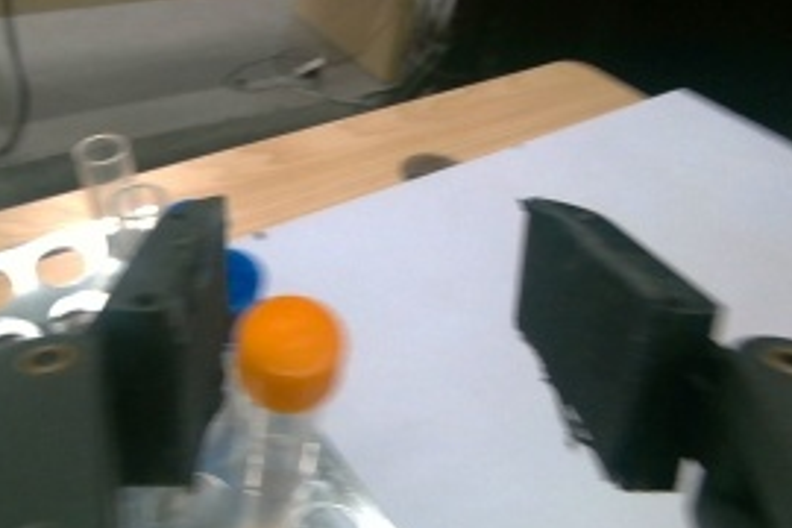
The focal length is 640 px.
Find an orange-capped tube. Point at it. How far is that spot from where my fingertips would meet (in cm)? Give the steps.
Where the fingertips would meet: pixel (366, 248), depth ~ 11.2 cm
Orange-capped tube: pixel (283, 394), depth ~ 11.7 cm
Forward = object depth - fingertip depth = 11.7 - 11.2 = 0.5 cm
Right of the fingertips ~ -1.5 cm
Down from the fingertips ~ 2.7 cm
Distance = sqrt(forward**2 + right**2 + down**2) = sqrt(0.5**2 + (-1.5)**2 + 2.7**2) = 3.1 cm
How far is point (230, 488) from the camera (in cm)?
15.4
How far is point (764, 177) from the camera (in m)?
0.427
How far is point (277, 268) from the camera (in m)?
0.318
